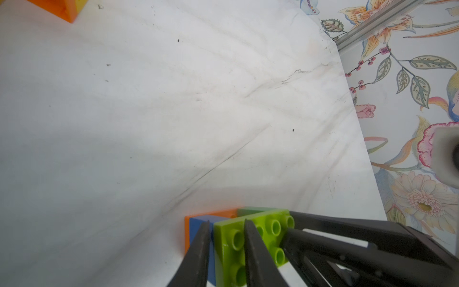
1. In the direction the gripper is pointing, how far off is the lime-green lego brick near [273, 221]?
0.010 m
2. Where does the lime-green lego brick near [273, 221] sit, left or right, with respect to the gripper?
Right
